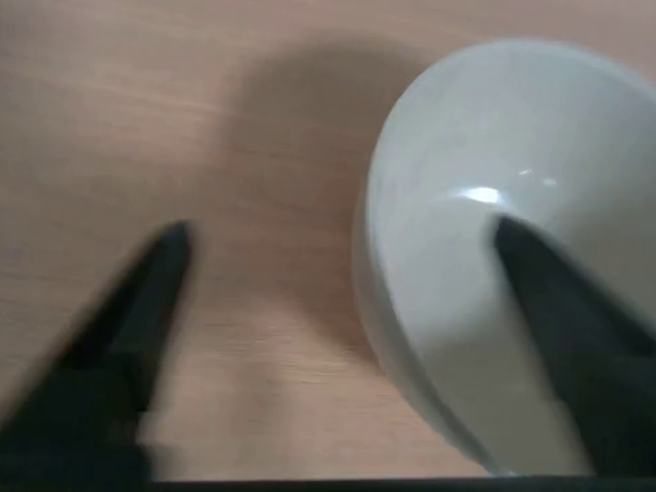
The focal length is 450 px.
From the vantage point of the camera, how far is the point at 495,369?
0.173m

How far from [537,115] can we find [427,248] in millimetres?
60

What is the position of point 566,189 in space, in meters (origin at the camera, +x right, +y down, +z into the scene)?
(0.092, -0.022, 0.176)

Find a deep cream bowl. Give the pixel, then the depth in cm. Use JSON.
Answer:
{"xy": [586, 151], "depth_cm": 16.4}

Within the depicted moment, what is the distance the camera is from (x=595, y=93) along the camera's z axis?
0.479ft

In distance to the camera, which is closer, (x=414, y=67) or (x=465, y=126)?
(x=465, y=126)

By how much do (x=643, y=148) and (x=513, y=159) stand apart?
41mm

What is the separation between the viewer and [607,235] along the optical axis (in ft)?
0.578

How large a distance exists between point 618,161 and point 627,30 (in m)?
0.172

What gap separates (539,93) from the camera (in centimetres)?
14.9

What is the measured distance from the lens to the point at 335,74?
0.188 m

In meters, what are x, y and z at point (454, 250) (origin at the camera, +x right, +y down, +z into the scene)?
(0.050, 0.002, 0.178)

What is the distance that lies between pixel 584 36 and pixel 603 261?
0.504 ft

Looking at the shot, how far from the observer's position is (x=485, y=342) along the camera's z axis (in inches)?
6.99

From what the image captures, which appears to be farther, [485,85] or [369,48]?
[369,48]

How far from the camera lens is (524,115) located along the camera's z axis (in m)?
0.156

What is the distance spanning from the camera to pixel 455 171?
0.167 m
